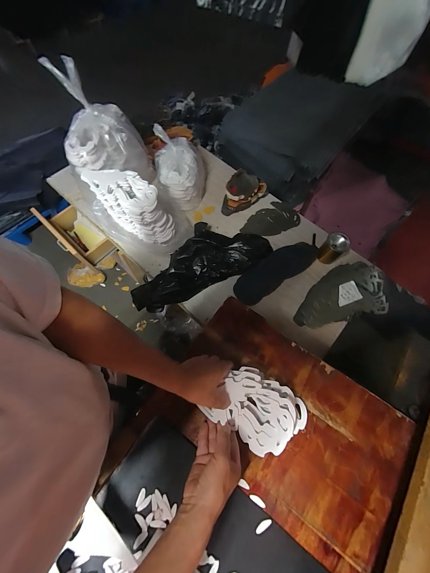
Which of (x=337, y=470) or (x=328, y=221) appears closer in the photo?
(x=337, y=470)

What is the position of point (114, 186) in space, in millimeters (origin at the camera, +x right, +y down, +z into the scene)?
(-283, -282, 644)

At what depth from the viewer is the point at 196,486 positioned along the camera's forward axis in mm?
357

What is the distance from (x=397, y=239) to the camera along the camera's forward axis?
1625mm

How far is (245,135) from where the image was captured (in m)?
1.306

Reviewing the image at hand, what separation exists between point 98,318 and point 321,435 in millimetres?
501

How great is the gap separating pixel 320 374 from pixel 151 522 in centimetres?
44.1

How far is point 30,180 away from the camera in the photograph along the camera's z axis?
1528 mm

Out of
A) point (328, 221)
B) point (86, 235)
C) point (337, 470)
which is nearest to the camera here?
point (337, 470)

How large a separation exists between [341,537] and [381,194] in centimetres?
175.2

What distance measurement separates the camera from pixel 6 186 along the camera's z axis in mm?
1516

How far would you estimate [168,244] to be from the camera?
0.743 metres

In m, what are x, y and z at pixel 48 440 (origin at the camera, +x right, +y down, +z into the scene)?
(-0.181, 0.167, 0.247)

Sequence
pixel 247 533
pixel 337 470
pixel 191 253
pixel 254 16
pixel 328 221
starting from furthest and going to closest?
1. pixel 328 221
2. pixel 191 253
3. pixel 337 470
4. pixel 247 533
5. pixel 254 16

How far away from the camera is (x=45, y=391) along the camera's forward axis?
257mm

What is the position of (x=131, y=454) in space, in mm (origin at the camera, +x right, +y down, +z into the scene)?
(-164, 327, 445)

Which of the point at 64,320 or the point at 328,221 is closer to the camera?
the point at 64,320

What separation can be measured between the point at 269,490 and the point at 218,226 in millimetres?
739

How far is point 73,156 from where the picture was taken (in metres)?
0.653

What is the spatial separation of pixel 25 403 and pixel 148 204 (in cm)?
52.1

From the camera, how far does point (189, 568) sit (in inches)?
11.47

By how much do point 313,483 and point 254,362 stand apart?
0.818 feet
